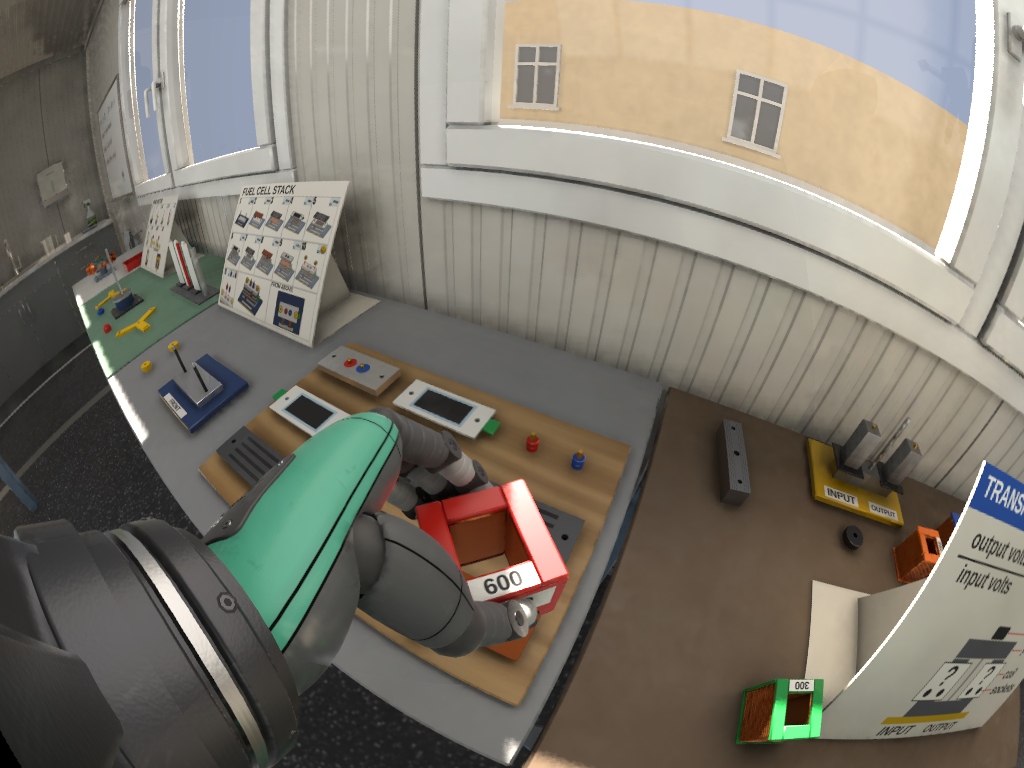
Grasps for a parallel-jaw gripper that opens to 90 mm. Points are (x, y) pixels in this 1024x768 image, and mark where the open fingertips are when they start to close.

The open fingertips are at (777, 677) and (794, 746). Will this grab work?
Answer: Yes

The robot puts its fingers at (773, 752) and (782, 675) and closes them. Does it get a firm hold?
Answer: Yes

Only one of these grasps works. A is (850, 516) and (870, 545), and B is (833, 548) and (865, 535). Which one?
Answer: B

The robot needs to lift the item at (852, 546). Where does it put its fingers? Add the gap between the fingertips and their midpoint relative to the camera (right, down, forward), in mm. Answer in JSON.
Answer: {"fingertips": [[839, 525], [859, 556]], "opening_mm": 57, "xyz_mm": [458, 212, 349]}

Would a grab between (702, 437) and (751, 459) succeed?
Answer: Yes

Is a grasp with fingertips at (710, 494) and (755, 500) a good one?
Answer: No

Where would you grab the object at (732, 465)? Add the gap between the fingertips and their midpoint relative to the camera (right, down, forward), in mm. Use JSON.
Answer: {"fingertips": [[707, 470], [750, 476]], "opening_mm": 68, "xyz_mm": [287, 118, 444]}

